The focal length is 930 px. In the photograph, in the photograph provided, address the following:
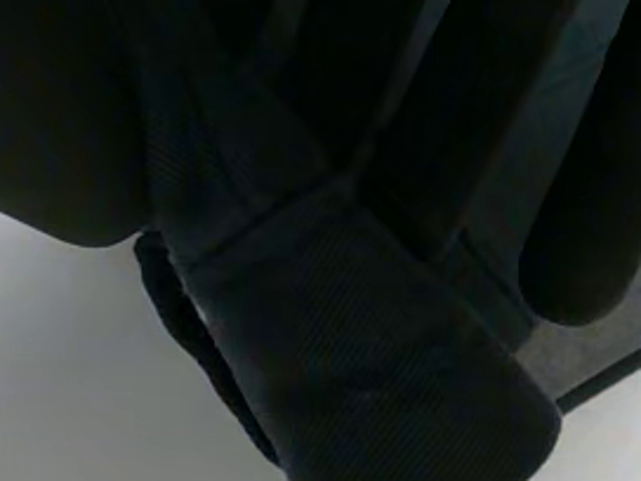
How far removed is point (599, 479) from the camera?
0.665 feet

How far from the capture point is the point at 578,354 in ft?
0.690

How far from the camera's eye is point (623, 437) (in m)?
0.208

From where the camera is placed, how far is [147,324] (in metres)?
0.176

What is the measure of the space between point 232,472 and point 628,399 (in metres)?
0.095

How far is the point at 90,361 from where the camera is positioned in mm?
170

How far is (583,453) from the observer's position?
0.203 m

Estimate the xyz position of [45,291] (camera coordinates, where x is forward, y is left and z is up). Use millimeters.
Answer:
(171, 51, -9)

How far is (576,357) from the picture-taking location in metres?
0.210

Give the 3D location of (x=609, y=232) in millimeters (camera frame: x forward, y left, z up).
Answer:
(127, -39, 1)

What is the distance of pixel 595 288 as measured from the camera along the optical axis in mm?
129
